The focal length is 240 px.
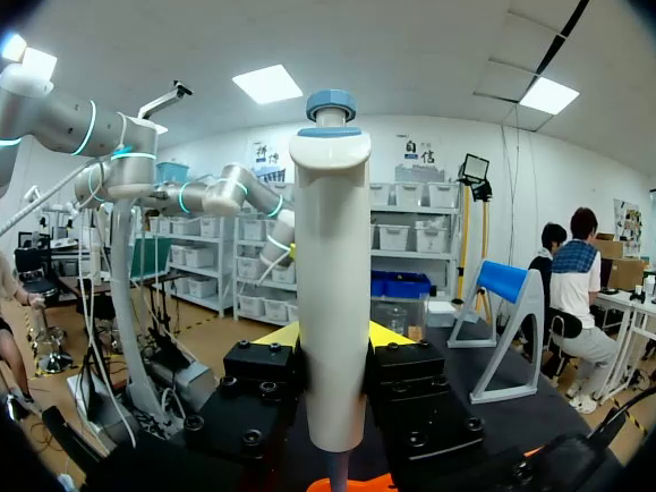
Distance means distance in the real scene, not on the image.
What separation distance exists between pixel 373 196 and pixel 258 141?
196.5 centimetres

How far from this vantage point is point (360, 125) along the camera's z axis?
271.8 cm

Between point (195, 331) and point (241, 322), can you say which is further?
point (241, 322)

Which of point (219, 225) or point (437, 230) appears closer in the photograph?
point (437, 230)

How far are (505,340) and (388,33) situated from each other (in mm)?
2054

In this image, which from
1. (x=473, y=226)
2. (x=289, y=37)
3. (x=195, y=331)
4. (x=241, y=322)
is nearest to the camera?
(x=289, y=37)

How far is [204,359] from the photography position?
1.652 m

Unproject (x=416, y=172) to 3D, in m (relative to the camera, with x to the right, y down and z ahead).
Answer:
(1.018, -0.840, 2.542)

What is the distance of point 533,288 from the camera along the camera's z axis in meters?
0.300

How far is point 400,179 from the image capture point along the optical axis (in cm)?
259.3

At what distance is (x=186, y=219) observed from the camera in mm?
2963

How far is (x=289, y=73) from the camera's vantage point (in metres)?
1.911

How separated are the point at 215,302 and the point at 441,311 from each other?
9.334ft

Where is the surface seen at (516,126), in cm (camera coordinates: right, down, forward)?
(245.8, -154.3, 210.8)

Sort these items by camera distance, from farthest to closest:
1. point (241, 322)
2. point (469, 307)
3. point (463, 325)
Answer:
point (241, 322), point (463, 325), point (469, 307)

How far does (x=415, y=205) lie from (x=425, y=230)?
0.267 metres

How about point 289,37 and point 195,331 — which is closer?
point 289,37

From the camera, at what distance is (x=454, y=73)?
1.566 metres

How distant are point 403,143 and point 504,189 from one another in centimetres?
138.6

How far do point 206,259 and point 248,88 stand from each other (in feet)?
7.416

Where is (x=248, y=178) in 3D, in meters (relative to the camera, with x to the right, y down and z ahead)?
(-0.292, -0.244, 0.819)

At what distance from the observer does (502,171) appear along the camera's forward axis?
7.363 ft

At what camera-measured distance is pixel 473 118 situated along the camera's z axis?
228.3 centimetres
